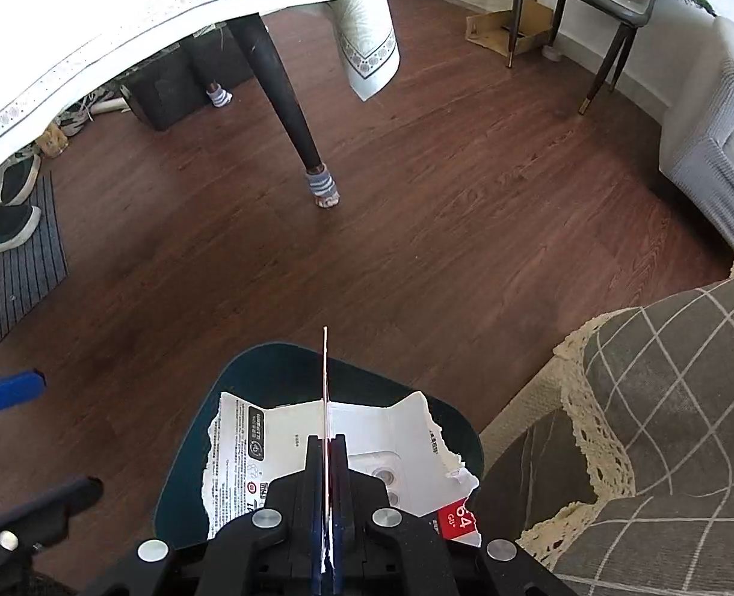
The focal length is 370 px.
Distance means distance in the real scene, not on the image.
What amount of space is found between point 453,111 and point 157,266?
2.674ft

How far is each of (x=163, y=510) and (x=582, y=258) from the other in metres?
0.812

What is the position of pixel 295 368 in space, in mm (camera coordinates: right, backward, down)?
(-62, -312, 61)

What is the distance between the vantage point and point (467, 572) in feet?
0.204

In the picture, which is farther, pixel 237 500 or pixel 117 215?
pixel 117 215

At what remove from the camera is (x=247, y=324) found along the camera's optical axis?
0.606m

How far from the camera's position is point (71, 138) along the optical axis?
0.931 m

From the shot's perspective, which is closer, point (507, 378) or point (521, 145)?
point (507, 378)

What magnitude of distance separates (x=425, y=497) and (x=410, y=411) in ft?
0.122

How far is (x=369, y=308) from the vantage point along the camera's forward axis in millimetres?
622

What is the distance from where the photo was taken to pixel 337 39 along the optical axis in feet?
1.254

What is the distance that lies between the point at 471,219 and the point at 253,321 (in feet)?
1.509

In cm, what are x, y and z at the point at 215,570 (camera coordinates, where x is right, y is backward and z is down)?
(-2.8, -5.2, 5.2)

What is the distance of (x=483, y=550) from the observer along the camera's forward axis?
63 mm

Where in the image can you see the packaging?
(302,442)

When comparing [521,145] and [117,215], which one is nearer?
[117,215]

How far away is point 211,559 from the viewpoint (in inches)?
2.17

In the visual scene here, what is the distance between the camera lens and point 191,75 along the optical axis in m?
0.795
